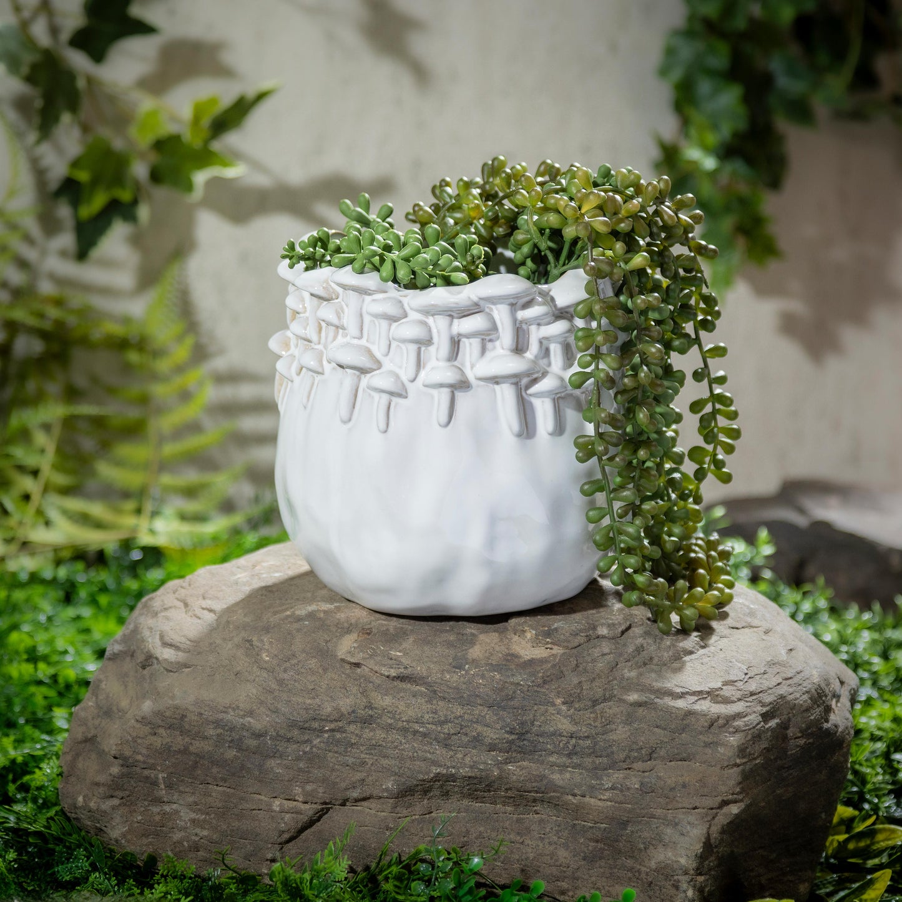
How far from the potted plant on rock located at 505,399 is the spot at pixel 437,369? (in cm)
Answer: About 3.5 centimetres
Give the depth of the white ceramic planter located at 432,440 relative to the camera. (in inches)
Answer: About 25.3 inches
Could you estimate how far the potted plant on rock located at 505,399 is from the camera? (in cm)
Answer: About 64.1 centimetres
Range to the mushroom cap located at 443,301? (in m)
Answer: About 0.625 metres
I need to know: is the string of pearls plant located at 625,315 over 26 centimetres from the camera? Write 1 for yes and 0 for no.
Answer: 1
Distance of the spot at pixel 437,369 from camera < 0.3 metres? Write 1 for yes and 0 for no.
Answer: 0
